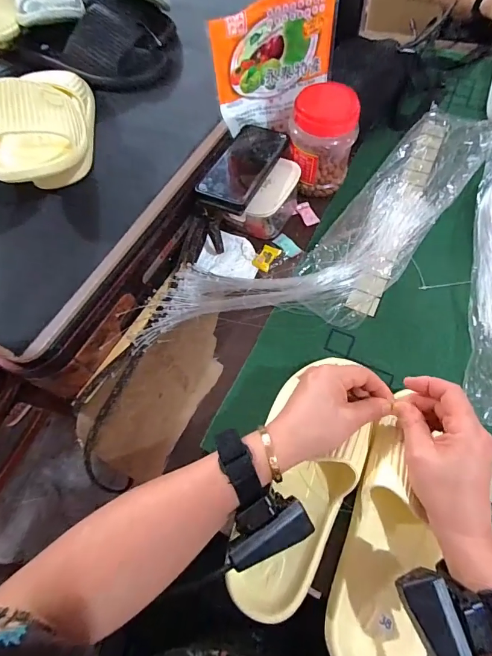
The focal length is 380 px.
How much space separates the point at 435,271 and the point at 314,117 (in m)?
0.260

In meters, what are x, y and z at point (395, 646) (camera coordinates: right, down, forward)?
(0.127, 0.266, 0.339)

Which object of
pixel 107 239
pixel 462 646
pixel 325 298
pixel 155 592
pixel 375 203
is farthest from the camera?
pixel 375 203

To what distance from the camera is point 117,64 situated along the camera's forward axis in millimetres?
570

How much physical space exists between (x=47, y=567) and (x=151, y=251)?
0.336 m

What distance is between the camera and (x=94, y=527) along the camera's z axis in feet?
1.044

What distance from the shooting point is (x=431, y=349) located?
0.450 m

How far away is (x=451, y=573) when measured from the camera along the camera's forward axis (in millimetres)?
309

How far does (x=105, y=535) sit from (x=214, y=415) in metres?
0.170

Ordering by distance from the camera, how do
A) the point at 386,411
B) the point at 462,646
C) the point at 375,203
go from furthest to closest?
the point at 375,203 > the point at 386,411 > the point at 462,646

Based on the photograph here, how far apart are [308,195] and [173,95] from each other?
0.866 ft

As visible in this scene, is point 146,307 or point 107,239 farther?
point 146,307

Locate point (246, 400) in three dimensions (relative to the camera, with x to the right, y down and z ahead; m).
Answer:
(0.002, 0.083, 0.458)

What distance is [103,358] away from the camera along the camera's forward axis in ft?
1.605

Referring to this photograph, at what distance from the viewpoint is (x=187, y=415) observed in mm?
456

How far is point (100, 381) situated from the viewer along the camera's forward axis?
0.486m

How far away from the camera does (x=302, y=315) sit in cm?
48.9

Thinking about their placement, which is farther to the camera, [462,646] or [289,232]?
[289,232]

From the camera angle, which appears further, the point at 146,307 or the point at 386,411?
the point at 146,307

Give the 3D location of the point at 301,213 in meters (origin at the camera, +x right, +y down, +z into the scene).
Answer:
(0.084, -0.176, 0.565)

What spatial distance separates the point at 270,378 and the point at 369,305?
15.7cm

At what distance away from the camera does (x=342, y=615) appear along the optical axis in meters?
0.340

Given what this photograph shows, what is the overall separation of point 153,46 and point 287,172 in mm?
335
